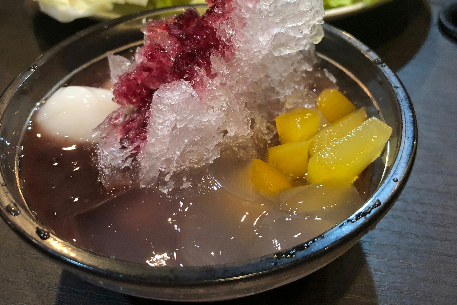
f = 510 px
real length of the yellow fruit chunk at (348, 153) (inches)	1
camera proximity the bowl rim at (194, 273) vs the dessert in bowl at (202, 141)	bowl rim
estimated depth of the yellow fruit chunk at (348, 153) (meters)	0.15
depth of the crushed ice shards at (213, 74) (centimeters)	16
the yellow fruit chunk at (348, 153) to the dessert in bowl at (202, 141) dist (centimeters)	5
